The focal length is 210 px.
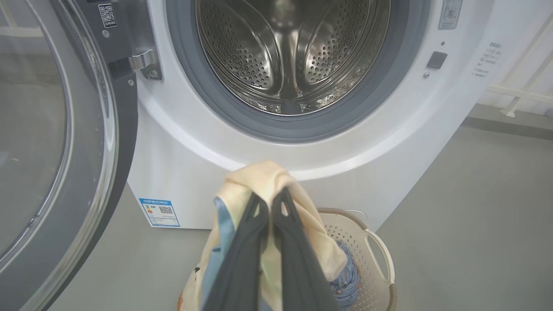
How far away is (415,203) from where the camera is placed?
26.71 inches

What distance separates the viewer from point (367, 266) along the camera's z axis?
1.386ft

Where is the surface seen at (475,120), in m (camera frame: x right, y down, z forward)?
(1.087, -0.168, 1.114)

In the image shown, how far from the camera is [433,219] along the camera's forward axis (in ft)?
2.083

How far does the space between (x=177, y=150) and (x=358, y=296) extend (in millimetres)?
452

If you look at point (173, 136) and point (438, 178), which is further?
point (438, 178)

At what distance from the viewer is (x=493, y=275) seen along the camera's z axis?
0.516 metres

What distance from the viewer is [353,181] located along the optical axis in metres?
0.421

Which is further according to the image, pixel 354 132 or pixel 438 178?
pixel 438 178

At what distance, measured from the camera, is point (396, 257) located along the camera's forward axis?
53.3cm

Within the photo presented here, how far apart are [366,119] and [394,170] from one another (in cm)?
13.2

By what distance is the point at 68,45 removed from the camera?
0.526ft

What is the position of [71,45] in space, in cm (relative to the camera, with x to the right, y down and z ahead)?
(-16.4, -8.6, 16.2)

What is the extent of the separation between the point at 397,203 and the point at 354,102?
28.6 centimetres

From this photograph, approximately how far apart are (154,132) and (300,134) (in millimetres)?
229

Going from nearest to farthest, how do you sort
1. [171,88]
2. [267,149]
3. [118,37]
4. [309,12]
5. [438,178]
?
1. [118,37]
2. [171,88]
3. [267,149]
4. [309,12]
5. [438,178]

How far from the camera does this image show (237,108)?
33.3 cm

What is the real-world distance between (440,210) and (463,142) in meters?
0.560

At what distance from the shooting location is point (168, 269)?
1.506ft

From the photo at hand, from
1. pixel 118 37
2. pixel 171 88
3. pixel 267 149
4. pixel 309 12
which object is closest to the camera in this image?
pixel 118 37

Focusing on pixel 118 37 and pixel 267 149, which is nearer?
pixel 118 37

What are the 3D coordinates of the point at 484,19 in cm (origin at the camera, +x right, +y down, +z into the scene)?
(25.4, -16.1, 24.1)

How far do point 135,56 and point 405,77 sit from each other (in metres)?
0.351
